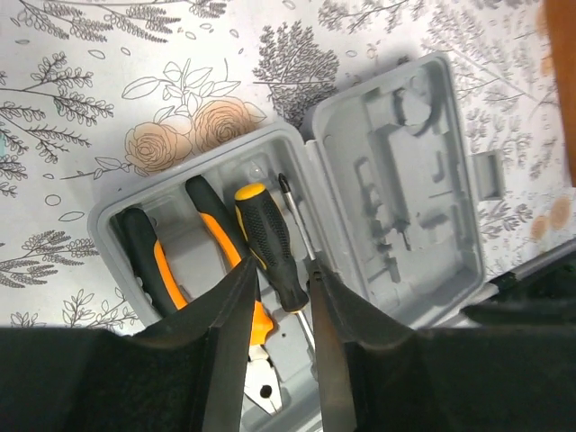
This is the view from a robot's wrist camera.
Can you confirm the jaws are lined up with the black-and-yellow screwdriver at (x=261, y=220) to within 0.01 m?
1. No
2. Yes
1.
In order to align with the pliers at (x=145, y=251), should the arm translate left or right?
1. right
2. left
2.
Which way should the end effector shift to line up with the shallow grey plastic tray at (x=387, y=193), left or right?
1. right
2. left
1.
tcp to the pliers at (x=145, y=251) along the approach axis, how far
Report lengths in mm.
18 mm
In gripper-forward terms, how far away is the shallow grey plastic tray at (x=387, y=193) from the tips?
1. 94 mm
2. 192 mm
1.
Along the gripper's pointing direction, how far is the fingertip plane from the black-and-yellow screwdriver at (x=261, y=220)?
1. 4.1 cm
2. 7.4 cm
1.
